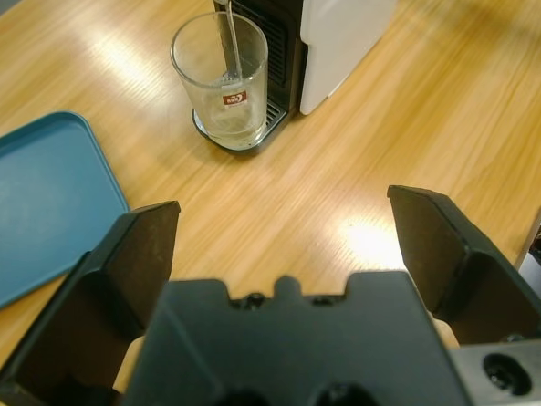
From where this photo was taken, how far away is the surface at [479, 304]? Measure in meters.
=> 0.071 m
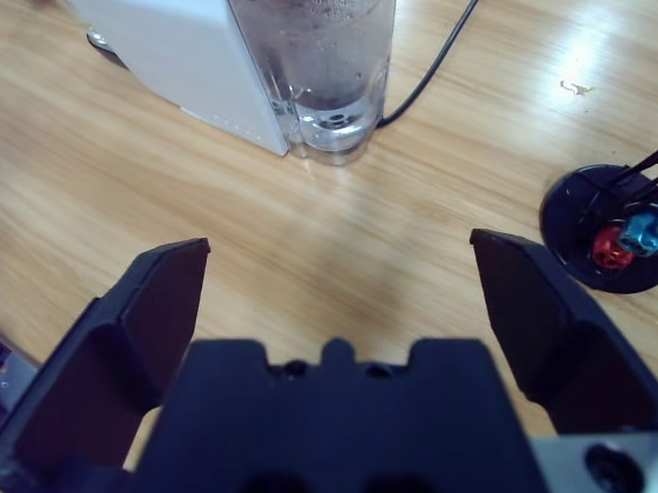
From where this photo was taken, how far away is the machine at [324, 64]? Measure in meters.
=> 0.207 m
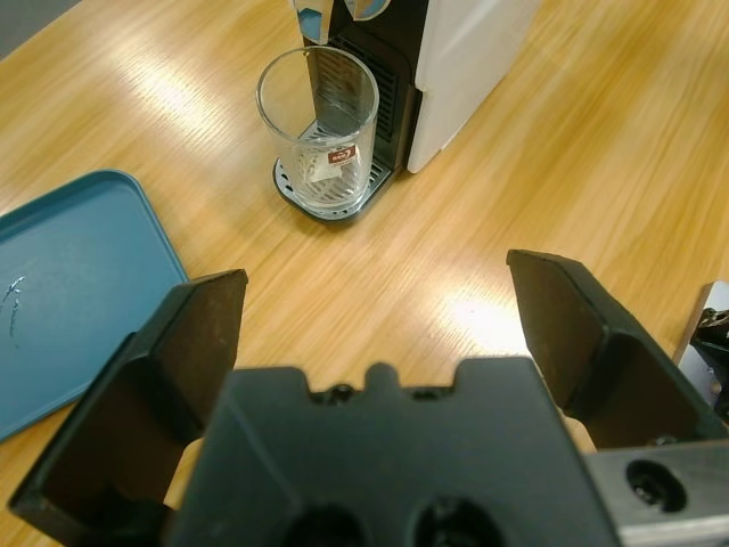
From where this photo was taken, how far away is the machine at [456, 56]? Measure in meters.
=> 0.205 m
